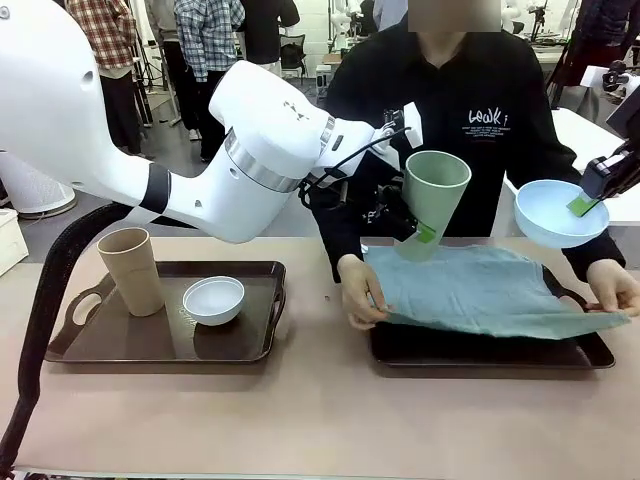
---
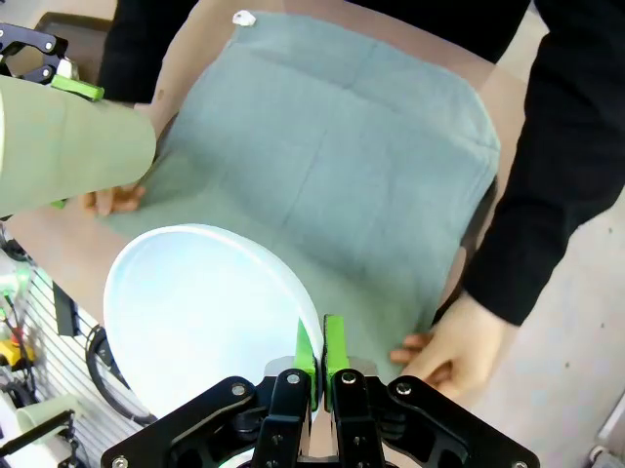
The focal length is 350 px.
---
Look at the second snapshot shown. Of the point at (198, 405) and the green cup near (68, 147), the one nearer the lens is the point at (198, 405).
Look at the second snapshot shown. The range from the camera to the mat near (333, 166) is 41.7 centimeters.
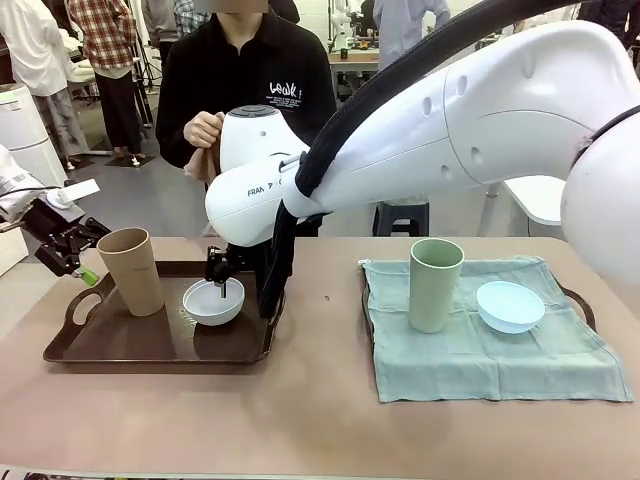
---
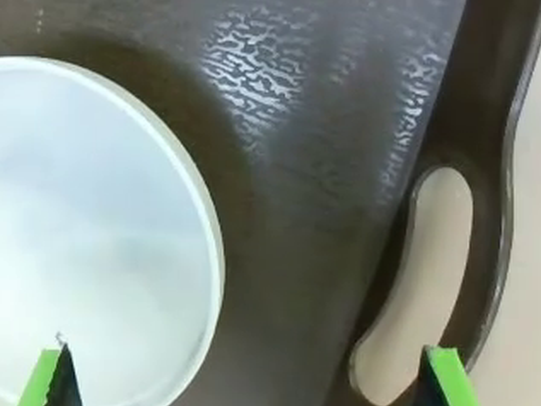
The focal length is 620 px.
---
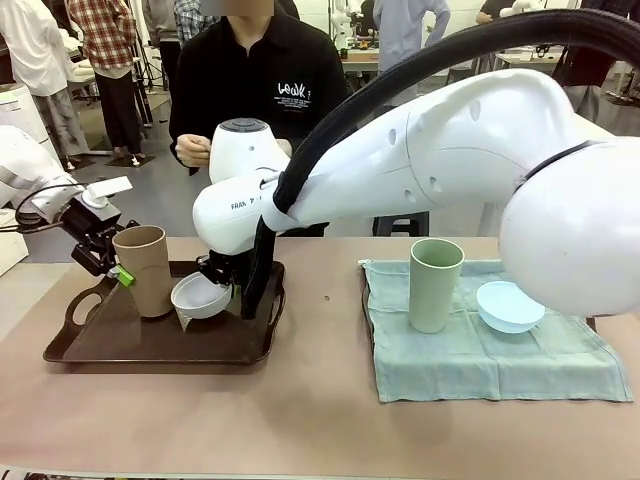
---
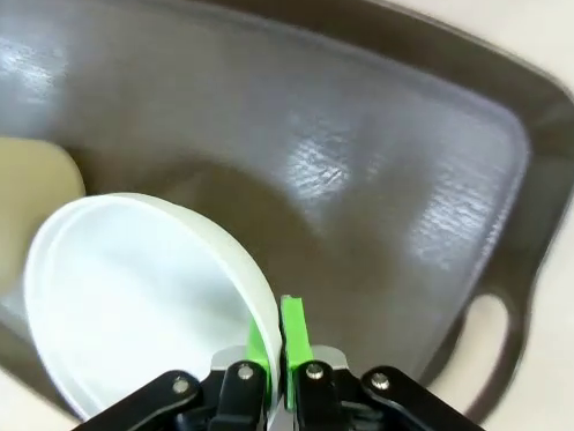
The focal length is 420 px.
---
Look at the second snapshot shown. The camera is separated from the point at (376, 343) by 40.6 centimeters.
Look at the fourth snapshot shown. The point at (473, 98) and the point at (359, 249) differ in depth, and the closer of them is the point at (473, 98).
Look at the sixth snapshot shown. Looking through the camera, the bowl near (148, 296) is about 16.3 centimeters away.
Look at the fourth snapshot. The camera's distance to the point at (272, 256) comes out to 21.0 centimeters.
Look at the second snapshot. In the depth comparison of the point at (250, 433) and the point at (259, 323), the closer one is the point at (250, 433).
